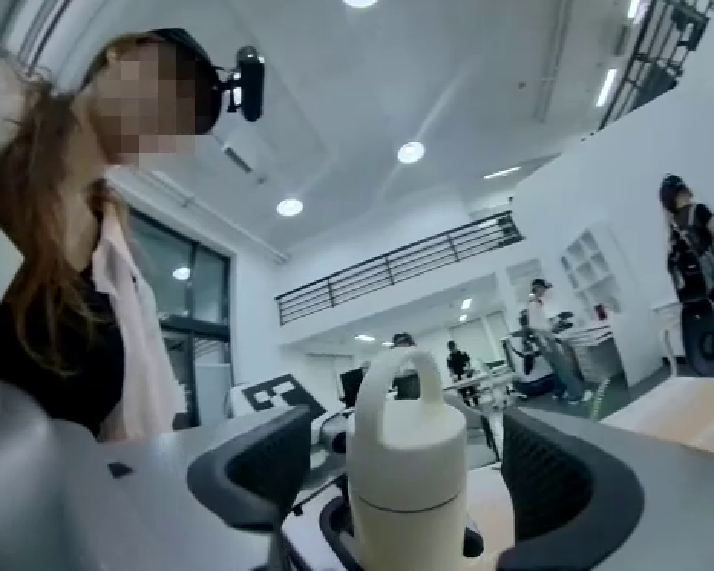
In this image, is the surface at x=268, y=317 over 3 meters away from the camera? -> yes
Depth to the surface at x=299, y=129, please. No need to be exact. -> 4.4 meters
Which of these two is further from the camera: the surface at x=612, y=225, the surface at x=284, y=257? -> the surface at x=284, y=257
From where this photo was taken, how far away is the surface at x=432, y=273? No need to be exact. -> 4.6 meters
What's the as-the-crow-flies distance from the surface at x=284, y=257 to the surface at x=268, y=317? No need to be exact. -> 1.8 meters
